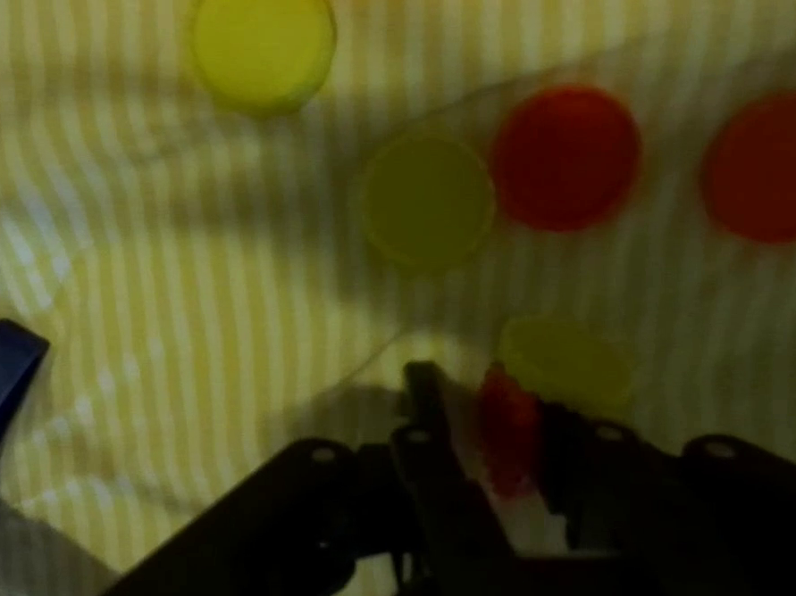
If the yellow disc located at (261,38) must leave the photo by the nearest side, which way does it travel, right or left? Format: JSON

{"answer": "left"}

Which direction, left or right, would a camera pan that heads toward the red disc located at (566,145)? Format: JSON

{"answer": "right"}

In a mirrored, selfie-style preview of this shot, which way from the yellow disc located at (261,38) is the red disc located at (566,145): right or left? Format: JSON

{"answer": "left"}

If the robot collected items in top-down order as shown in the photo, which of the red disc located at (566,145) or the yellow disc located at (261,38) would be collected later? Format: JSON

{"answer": "the red disc"}

